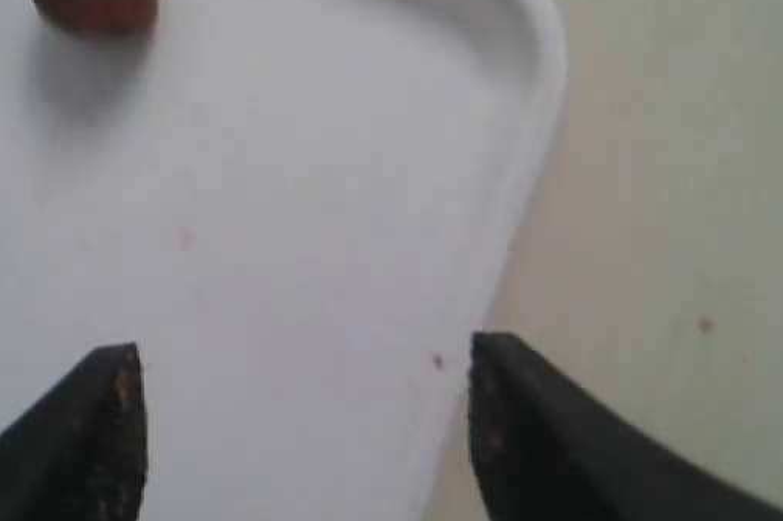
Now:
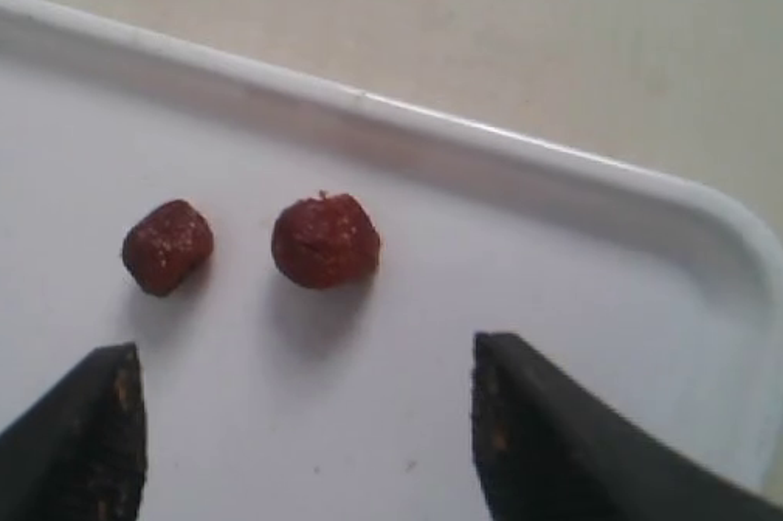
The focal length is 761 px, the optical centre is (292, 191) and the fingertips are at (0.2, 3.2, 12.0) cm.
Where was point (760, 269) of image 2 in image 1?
[532, 33]
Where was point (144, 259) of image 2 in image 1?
out of view
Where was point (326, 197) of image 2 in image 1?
out of view
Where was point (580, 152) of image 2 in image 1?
out of view
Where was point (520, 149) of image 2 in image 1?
out of view
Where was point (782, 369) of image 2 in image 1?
[539, 136]
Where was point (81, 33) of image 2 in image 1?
out of view
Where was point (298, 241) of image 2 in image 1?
out of view
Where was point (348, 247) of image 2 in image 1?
out of view
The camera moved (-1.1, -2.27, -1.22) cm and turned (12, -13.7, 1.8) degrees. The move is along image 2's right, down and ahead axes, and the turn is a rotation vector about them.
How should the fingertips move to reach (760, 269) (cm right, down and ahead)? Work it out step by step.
Same point in image 1: (532, 33)
Lens distortion: small
With the camera's turn undone = (532, 33) rotated by (-12, 13.7, -1.8) degrees = (741, 176)
Disparity in y = 176 − 269 = -93 px
Pixels from centre = 176 − 191 = -15 px
Depth = (focal length × move down − pixels from centre × move ahead) / disparity = (761 × (-2.27) − (-15) × (-1.22)) / (-93) = (-1727.47 − 18.3) / (-93) = -1745.77 / (-93) = 18.8 cm
Right of the camera ≈ 11.4 cm
Down from the camera ≈ 1.9 cm
Offset = (right, down, depth) − fingertips = (11.4, 1.9, 18.8) − (0.2, 3.2, 12.0) = (11.2, -1.3, 6.8) cm
Is that point where the fingertips would close? no
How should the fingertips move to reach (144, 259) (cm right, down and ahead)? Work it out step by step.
Same point in image 1: out of view, so can't triangulate
Depth by eye ≈ 20.2 cm
Right of the camera = (x − centre x) × depth / focal length = (144 − 292) × 20.2 / 761 = -3.9 cm
Down from the camera = (y − centre y) × depth / focal length = (259 − 191) × 20.2 / 761 = 1.8 cm
Offset = (right, down, depth) − fingertips = (-3.9, 1.8, 20.2) − (0.2, 3.2, 12.0) = (-4.1, -1.4, 8.2) cm
Is that point where the fingertips would close? no
